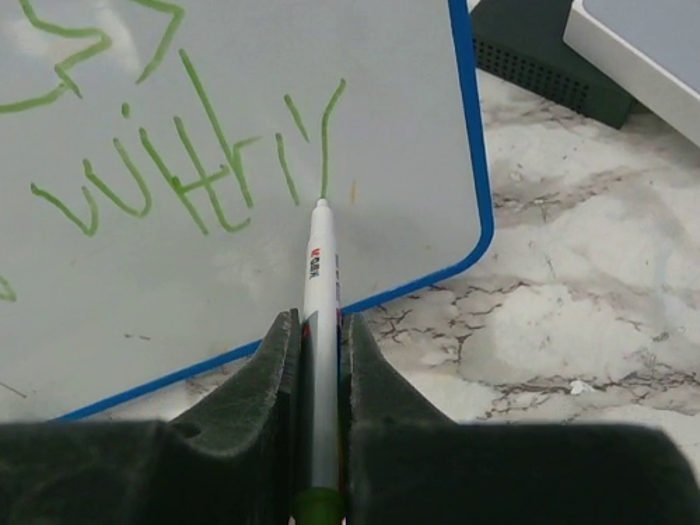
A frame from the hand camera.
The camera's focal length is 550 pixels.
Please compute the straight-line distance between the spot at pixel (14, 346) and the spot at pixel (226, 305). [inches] Approximately 3.2 in
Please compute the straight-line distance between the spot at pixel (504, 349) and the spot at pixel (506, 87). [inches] Approximately 5.9 in
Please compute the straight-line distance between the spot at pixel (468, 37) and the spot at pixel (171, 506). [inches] Approximately 6.8 in
